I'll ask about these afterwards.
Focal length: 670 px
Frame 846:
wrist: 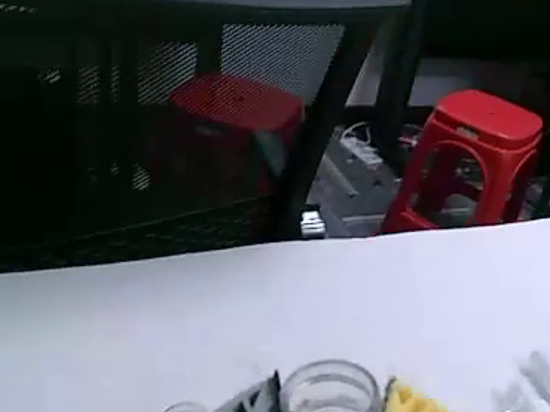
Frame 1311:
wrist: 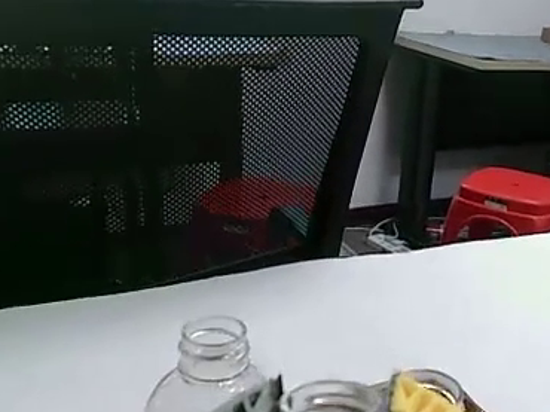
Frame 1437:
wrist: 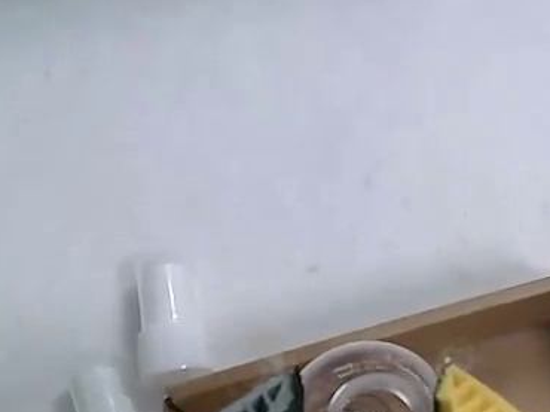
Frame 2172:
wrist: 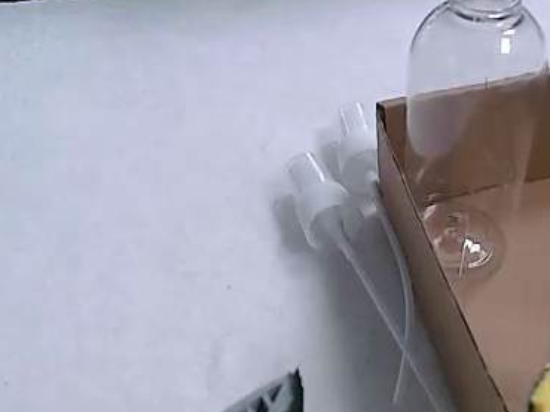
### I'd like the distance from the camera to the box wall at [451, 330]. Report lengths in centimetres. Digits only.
19.1

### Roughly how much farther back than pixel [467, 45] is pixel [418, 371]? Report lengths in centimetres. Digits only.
3.6

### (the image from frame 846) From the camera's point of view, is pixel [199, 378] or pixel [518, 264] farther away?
pixel [518, 264]

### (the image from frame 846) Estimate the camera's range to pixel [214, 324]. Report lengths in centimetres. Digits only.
42.7

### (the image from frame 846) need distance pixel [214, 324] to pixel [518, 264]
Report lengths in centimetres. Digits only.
26.2

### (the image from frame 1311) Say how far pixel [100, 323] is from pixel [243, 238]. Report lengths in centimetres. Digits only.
20.5

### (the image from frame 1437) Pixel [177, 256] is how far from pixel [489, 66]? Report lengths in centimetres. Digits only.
13.6

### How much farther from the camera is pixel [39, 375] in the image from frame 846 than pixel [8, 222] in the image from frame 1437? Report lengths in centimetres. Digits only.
14.2

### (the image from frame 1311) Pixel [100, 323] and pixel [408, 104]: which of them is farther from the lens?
pixel [408, 104]

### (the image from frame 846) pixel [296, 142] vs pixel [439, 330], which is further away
pixel [296, 142]

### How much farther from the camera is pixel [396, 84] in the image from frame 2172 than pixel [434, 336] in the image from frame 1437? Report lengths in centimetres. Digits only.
12.5

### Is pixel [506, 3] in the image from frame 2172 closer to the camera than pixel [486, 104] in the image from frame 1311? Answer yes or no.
yes

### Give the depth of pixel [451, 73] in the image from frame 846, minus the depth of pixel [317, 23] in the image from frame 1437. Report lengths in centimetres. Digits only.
209.6

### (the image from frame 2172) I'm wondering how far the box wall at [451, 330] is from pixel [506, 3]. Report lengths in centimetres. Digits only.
9.0

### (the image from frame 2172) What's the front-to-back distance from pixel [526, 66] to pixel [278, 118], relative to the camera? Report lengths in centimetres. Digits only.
12.3

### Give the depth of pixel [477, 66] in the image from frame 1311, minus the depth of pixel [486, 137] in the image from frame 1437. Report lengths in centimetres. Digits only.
176.3

